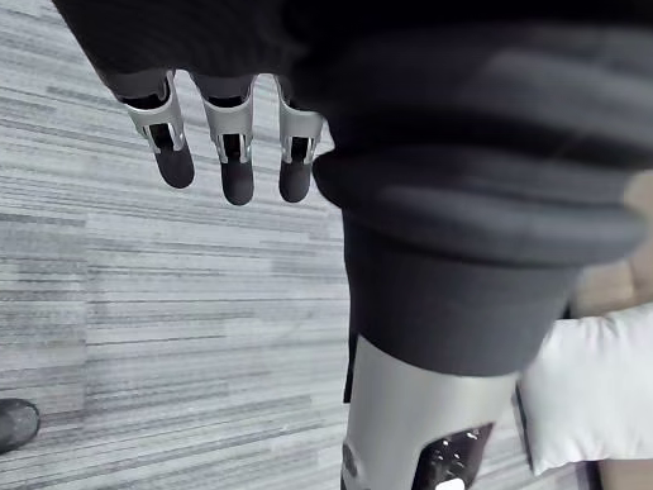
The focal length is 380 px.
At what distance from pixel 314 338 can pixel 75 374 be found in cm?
37.4

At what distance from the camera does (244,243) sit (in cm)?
65.8

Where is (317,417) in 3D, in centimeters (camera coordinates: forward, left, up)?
(67.5, 1.8, -30.5)

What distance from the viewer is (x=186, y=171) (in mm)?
169

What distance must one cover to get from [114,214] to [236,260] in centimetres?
19.7

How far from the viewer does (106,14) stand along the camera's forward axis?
6.8cm

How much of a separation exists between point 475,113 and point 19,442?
2.137ft

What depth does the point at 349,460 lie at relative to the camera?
82mm

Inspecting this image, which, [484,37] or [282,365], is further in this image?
[282,365]

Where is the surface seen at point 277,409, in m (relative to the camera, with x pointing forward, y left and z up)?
(0.641, 0.083, -0.278)

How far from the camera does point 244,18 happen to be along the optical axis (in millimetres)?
63

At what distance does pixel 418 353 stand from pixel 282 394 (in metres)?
0.64

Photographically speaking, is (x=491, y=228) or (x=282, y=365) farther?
(x=282, y=365)

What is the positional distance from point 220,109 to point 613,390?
126.2 cm

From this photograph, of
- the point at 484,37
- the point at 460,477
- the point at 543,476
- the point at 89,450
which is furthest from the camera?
the point at 543,476

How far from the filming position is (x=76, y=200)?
21.45 inches

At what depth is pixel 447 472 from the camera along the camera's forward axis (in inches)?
2.72

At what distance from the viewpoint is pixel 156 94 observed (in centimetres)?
12.0

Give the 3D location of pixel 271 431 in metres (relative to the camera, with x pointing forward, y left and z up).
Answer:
(0.631, 0.093, -0.310)

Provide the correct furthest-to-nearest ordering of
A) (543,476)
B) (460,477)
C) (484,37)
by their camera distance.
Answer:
(543,476) → (460,477) → (484,37)

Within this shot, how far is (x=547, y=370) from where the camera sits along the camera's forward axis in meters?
1.10

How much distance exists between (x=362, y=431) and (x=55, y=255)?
59.4 centimetres

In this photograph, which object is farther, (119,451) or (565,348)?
(565,348)
